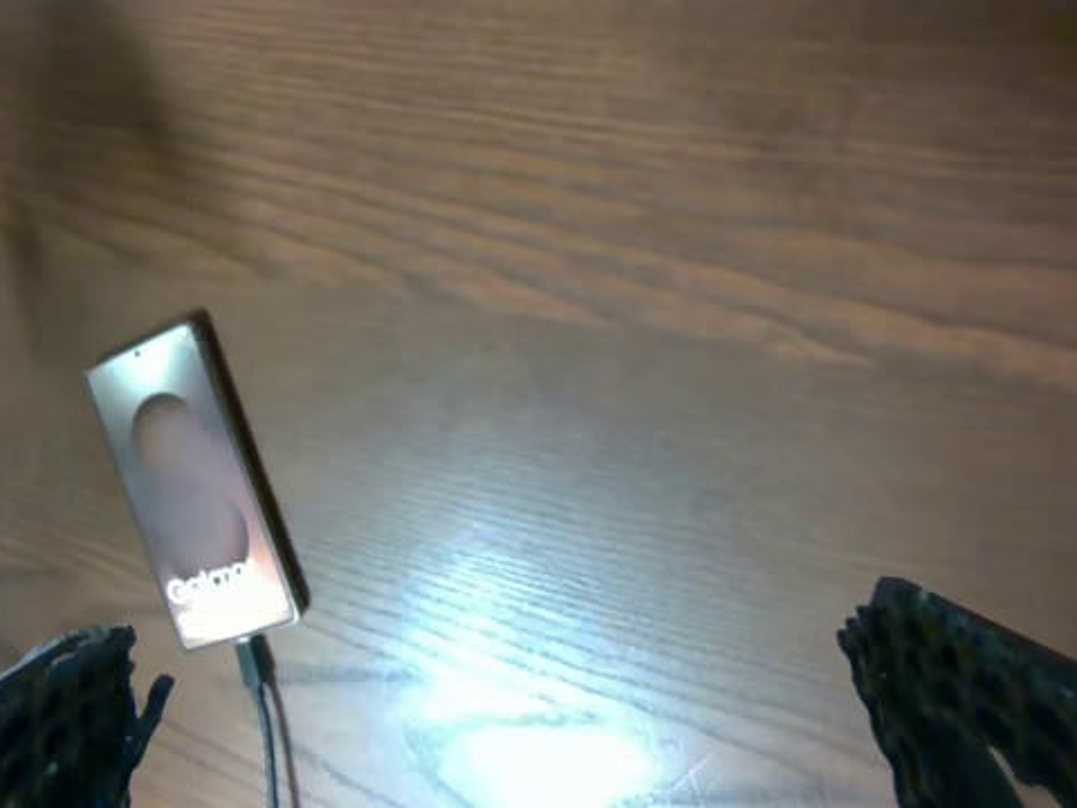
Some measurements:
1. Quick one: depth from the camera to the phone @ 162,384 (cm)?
~37 cm
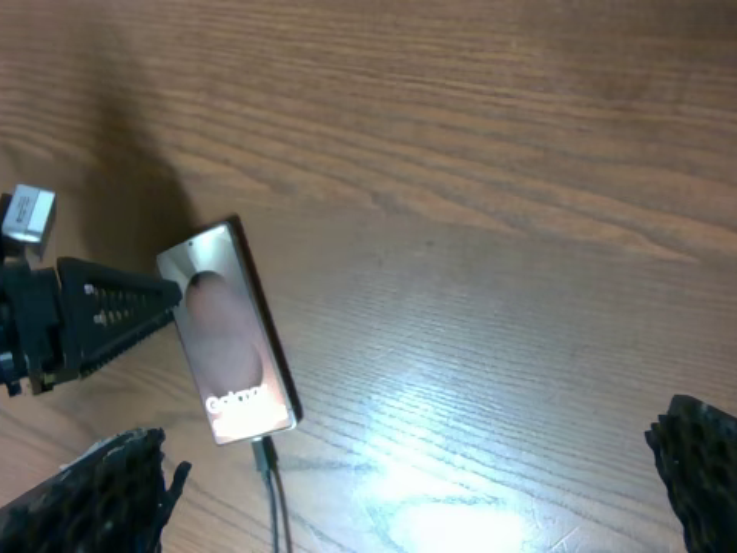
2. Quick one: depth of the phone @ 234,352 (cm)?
~38 cm
